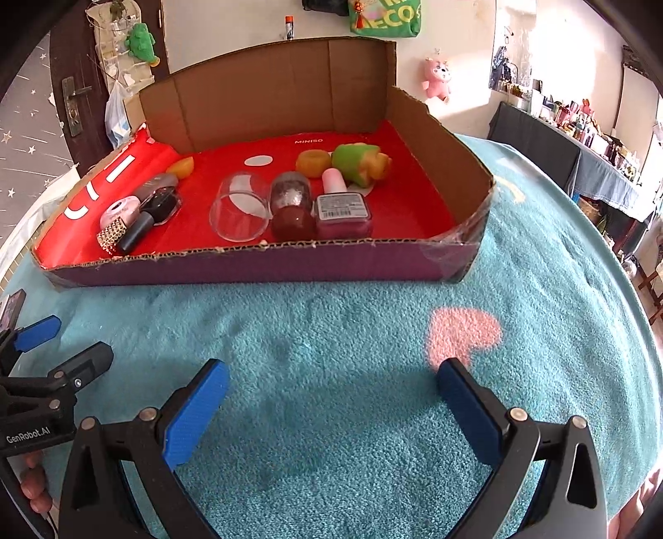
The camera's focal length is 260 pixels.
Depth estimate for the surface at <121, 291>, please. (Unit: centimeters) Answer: 14.5 cm
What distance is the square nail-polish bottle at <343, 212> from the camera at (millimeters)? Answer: 149 mm
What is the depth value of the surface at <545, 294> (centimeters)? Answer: 13.4 cm
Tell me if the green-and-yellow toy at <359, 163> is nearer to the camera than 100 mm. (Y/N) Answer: N
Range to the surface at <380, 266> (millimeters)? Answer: 124 mm
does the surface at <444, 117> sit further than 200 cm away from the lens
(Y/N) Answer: N
